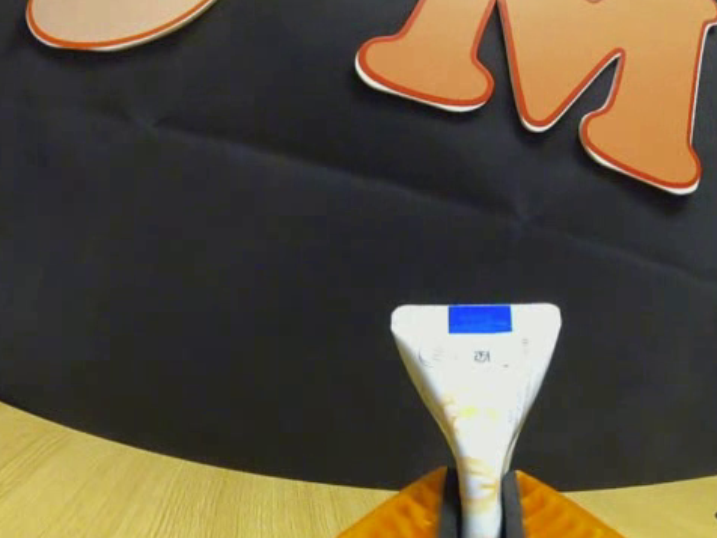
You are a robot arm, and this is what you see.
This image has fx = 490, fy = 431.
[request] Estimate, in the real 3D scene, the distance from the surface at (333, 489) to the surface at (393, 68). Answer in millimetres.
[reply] Looks like 428 mm.
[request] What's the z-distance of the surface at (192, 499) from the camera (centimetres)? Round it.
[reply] That's 34 cm.
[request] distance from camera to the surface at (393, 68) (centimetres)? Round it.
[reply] That's 37 cm.
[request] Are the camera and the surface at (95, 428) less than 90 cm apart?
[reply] yes
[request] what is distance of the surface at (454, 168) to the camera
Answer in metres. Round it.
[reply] 0.38 m or so.
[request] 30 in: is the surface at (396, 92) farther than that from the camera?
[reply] no
